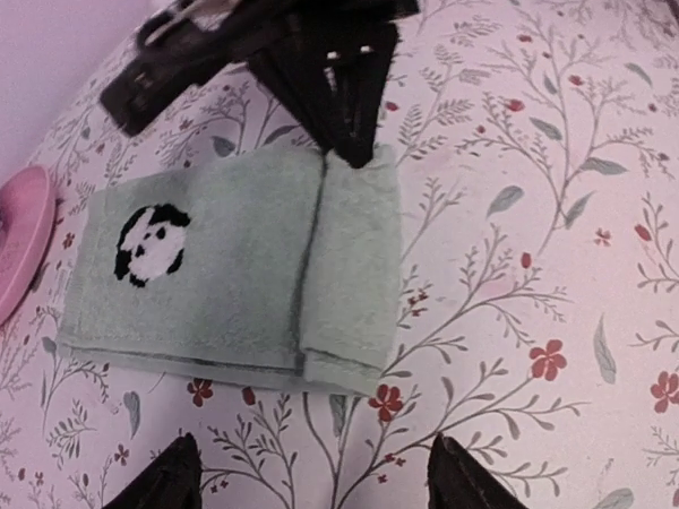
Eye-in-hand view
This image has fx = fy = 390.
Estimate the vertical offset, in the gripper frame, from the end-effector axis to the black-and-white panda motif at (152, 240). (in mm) 4 mm up
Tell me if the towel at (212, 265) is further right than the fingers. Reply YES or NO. NO
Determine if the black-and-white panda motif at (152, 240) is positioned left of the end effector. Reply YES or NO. YES
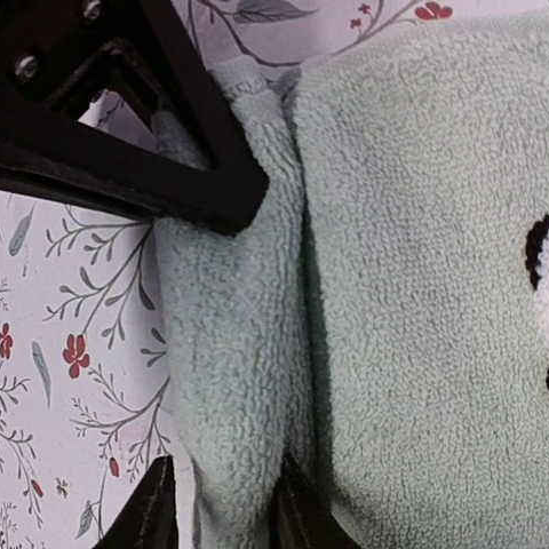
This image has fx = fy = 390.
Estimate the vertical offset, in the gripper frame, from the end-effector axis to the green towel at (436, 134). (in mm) 83 mm up
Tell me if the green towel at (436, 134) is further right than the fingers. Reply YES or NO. YES
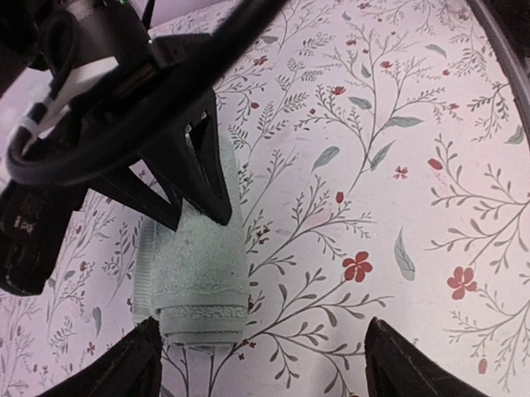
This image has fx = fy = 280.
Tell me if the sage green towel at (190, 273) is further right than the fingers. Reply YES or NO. NO
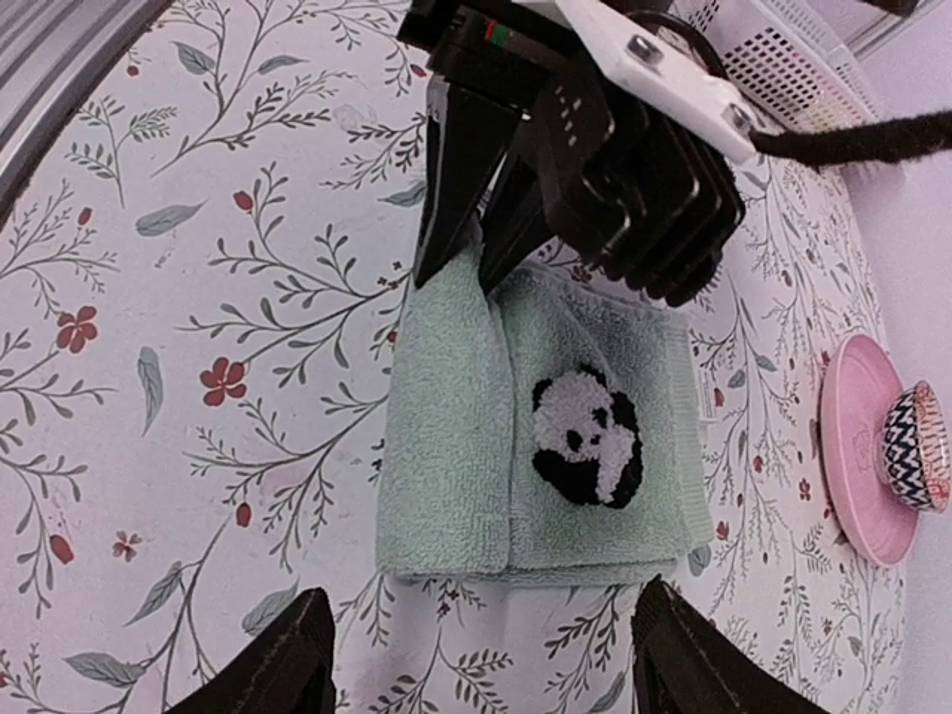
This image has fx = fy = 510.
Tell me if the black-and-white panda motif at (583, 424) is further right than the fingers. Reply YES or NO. YES
